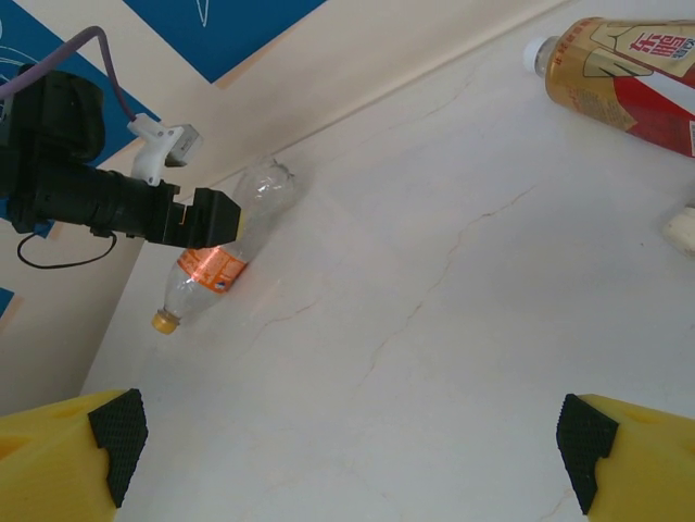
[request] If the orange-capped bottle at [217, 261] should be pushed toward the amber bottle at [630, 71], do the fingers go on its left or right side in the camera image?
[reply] Left.
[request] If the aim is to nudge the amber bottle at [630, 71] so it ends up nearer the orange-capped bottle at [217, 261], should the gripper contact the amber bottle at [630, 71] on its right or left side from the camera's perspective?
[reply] Right.
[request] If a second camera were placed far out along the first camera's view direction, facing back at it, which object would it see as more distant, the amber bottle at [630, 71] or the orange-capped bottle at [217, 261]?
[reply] The amber bottle.
